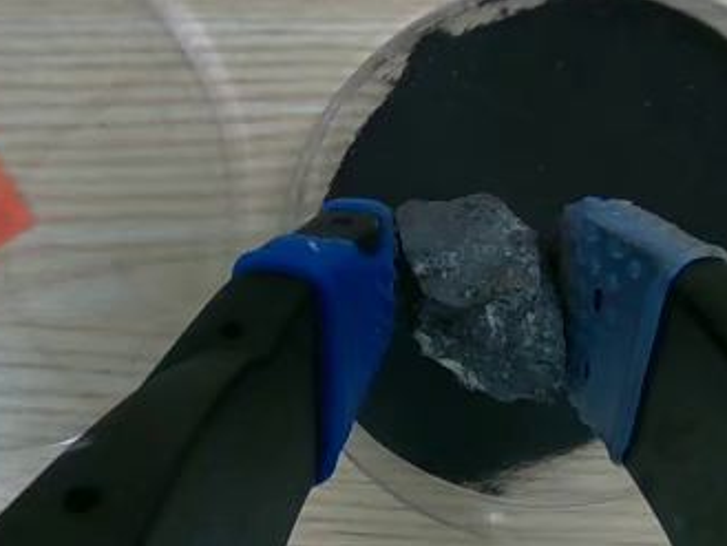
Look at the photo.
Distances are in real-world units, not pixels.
Input: Please give distance of the spot at (x=706, y=277) from the spot at (x=237, y=246). No need to be exact.
Output: About 0.07 meters
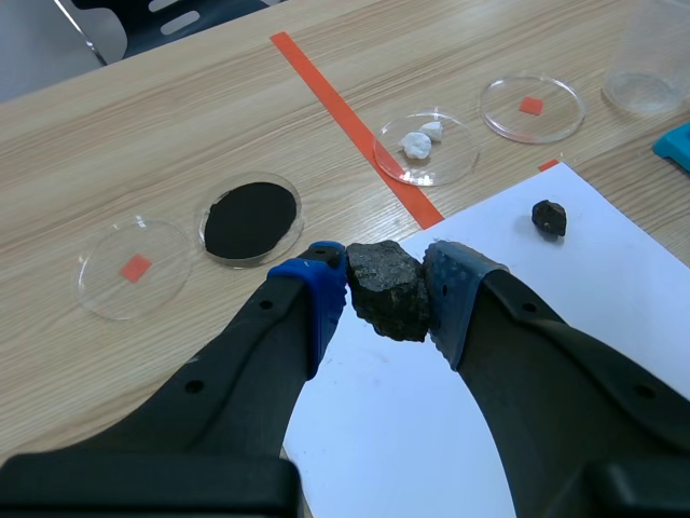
Input: Please give distance of the spot at (x=392, y=475) from the spot at (x=642, y=436). No need to be exact.
Output: About 0.20 meters
